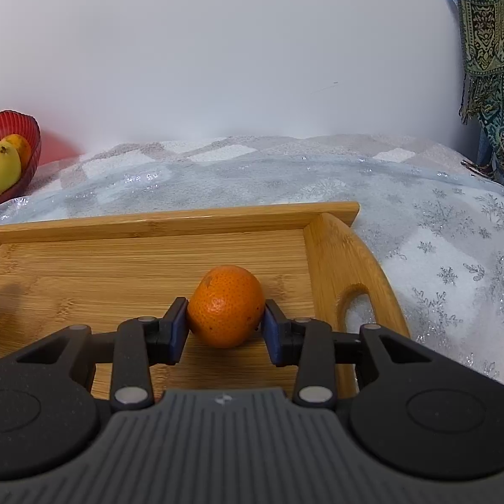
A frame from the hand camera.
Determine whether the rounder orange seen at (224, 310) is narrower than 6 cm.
Yep
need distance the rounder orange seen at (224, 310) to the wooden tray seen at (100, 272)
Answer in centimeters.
13.7
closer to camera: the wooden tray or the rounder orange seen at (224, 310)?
rounder orange
